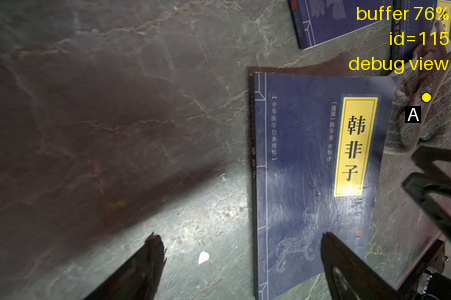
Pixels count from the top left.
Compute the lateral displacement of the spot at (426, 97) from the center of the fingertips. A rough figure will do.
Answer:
Right 228 millimetres.
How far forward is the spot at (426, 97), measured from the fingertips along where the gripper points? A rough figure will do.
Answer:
155 millimetres.
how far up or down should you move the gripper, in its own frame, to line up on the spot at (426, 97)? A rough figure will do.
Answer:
Up 39 millimetres.
